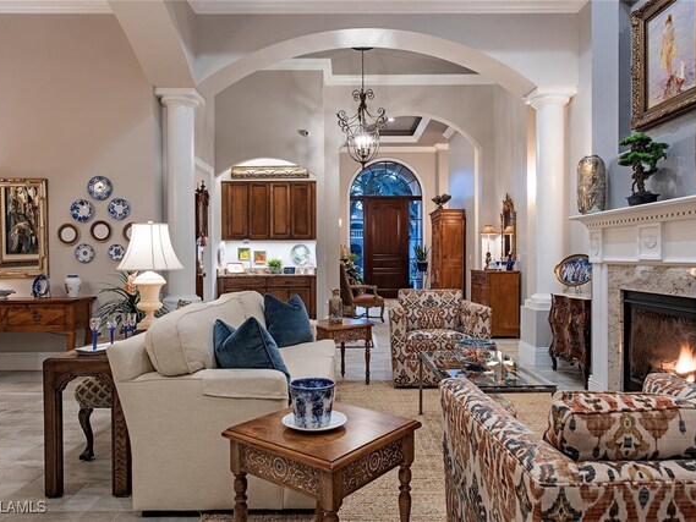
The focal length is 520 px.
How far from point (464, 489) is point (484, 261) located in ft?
23.2

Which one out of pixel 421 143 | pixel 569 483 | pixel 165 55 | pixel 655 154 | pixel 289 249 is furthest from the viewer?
pixel 421 143

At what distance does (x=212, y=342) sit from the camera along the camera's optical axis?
8.77 ft

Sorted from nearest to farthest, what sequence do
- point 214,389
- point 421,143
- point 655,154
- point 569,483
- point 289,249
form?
point 569,483 < point 214,389 < point 655,154 < point 289,249 < point 421,143

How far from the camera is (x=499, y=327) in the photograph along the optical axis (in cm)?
717

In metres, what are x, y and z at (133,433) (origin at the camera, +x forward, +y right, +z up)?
(2.42, -0.99, -0.80)

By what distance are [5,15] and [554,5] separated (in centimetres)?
561

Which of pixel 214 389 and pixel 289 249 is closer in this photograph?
pixel 214 389

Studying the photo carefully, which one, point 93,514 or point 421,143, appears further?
point 421,143

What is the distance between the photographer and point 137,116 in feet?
17.6

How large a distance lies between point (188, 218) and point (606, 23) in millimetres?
4212

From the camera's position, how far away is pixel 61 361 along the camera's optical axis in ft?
8.66

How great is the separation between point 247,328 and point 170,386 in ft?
1.43

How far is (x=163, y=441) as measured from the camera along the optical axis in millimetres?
2402

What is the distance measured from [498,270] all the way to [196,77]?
4.47m

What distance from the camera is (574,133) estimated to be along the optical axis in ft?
17.9

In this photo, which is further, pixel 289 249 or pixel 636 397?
pixel 289 249

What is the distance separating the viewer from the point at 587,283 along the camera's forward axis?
17.1 ft

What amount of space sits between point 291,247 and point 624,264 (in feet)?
18.1

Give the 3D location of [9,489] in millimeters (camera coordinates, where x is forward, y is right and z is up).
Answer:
(2720, -1752, -1183)

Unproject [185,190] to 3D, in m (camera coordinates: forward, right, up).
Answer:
(5.36, -1.66, 0.73)

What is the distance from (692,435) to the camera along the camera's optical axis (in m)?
1.16

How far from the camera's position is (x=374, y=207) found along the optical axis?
13.8 metres
